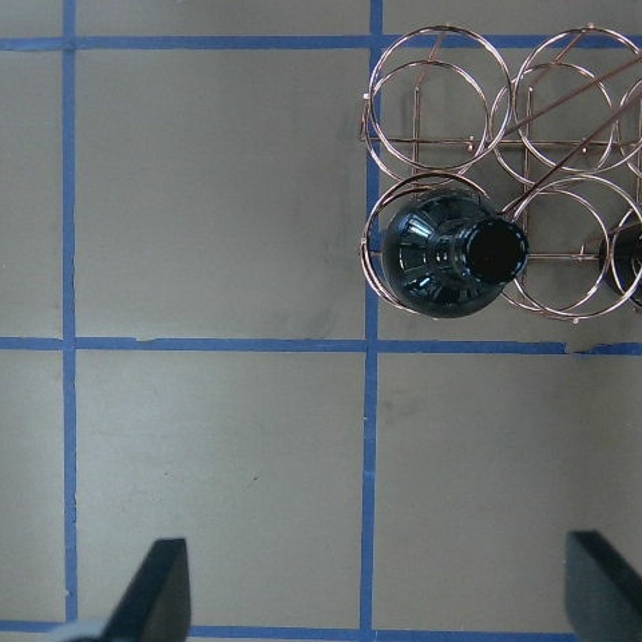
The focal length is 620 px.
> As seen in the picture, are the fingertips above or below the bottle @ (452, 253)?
Below
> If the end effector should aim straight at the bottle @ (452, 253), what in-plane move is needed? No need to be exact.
4cm to the right and 8cm up
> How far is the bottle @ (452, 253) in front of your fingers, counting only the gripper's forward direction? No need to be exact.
About 10cm
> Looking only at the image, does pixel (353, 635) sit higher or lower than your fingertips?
Lower
